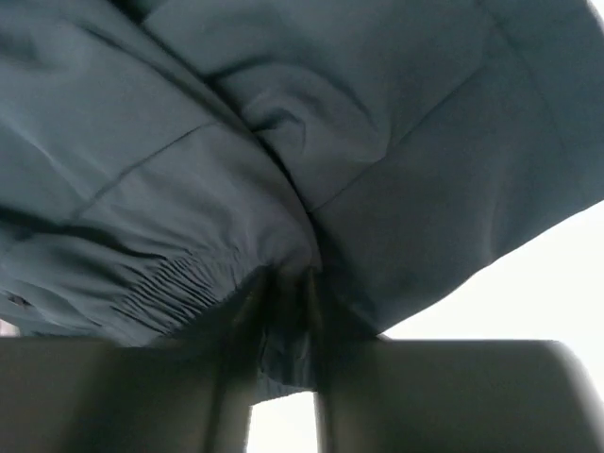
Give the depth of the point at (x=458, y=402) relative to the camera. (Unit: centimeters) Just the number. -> 3.0
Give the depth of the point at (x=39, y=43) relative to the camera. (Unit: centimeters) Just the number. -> 13.1
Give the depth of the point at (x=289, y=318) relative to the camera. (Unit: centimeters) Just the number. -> 13.7
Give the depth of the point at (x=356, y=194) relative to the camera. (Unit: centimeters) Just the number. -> 13.8
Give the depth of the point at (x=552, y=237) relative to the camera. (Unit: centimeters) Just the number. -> 14.7
